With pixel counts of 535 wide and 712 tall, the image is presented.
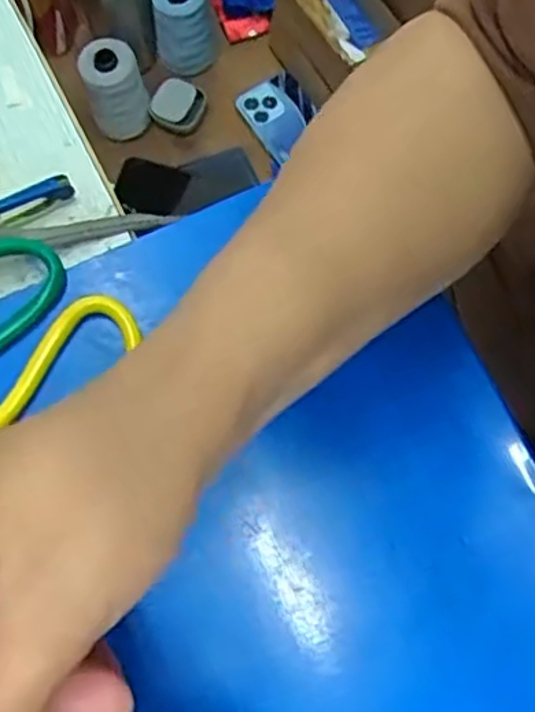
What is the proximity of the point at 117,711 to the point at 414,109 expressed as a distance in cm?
22.4

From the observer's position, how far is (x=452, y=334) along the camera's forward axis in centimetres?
40.9

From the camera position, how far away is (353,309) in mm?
280

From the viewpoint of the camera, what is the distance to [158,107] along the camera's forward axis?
864mm

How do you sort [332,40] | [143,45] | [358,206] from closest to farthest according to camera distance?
[358,206] < [332,40] < [143,45]

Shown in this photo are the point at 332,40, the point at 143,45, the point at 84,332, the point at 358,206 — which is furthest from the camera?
the point at 143,45

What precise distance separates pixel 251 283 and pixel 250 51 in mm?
706

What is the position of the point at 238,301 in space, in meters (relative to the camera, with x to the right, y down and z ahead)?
(-0.009, -0.017, 0.251)

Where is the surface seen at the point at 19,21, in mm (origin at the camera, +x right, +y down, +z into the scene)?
(-155, -210, 484)

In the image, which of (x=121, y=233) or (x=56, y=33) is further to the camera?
(x=56, y=33)

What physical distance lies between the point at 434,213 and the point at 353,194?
0.133 ft

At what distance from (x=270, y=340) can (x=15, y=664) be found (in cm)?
11.2

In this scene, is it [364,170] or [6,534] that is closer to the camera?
[6,534]

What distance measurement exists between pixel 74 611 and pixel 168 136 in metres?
0.75

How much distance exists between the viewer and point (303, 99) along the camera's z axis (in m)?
0.89

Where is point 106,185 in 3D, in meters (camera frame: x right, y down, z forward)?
(-0.092, -0.097, 0.449)

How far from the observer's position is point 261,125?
0.89 m

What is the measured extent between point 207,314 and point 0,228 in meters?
0.23

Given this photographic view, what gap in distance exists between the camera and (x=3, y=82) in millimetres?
460

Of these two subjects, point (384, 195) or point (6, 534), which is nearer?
point (6, 534)

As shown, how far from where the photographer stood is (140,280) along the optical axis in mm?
412

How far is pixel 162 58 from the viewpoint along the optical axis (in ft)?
2.89

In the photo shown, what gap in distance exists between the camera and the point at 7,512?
0.20m
